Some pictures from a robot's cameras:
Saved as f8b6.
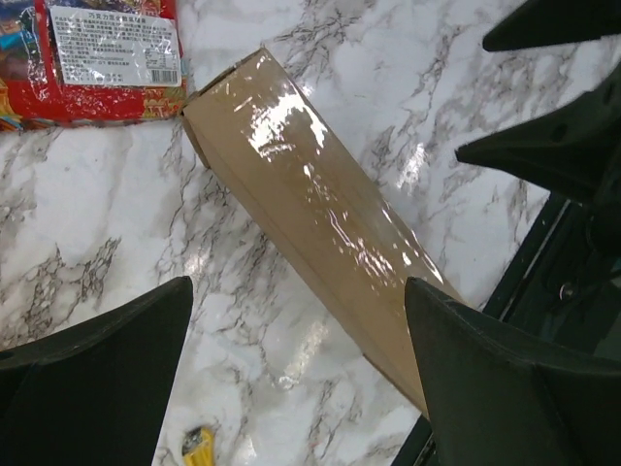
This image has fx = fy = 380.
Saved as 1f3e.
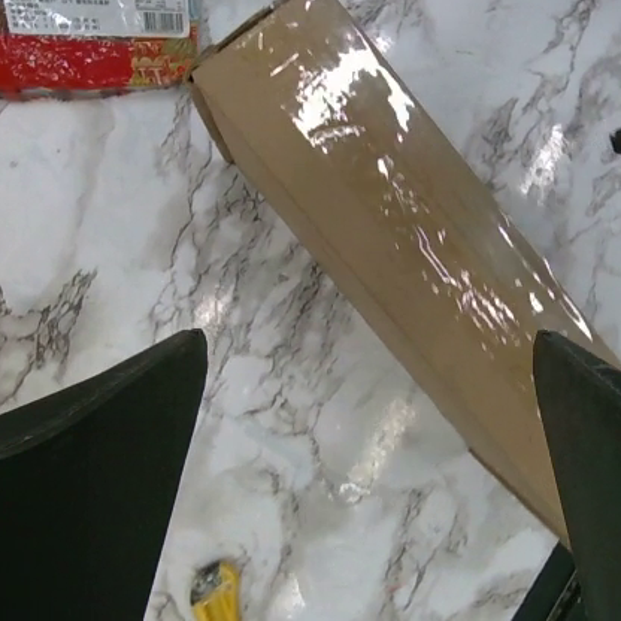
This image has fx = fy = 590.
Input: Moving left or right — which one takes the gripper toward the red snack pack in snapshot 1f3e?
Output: Left
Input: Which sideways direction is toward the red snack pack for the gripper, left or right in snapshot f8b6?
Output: Left
